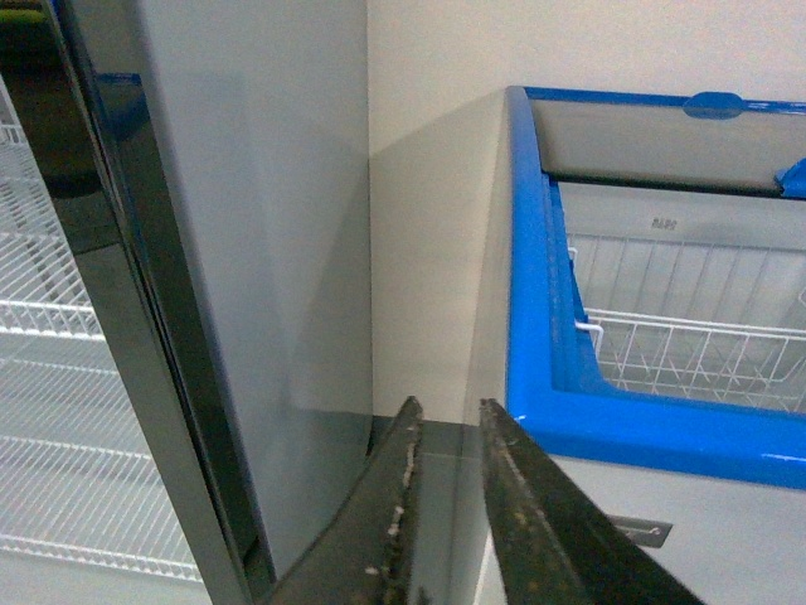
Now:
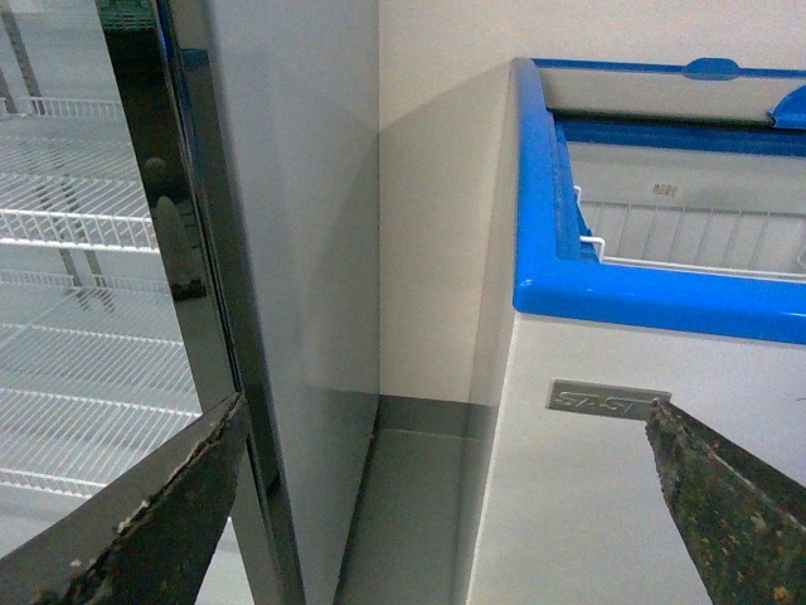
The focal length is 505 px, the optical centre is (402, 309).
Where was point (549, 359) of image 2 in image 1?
hidden
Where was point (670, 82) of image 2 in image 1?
[671, 124]
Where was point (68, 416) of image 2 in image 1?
[51, 457]
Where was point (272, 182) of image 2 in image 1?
[248, 271]
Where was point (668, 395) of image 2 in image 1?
[668, 525]
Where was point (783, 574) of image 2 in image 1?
on the gripper
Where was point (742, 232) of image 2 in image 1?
[742, 265]
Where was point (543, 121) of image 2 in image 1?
[538, 189]
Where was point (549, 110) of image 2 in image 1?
[544, 173]
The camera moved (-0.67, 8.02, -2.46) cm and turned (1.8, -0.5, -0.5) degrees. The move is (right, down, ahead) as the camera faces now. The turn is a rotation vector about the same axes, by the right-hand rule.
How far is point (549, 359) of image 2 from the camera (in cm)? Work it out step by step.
In image 1: hidden, so can't triangulate
Estimated depth ≈ 30.0 cm
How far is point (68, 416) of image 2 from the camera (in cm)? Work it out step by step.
In image 1: (51, 457)
Lens distortion: small
With the camera's turn undone = (51, 457) rotated by (-1.8, 0.5, 0.5) degrees = (53, 470)
Disparity in y = 470 − 416 = 54 px
Pixels from centre = 470 − 309 = 161 px
Depth = (focal length × move down − pixels from centre × move ahead) / disparity = (505 × 8.02 − 161 × (-2.46)) / 54 = (4050.1 − (-396.06)) / 54 = 4446.16 / 54 = 82.3 cm
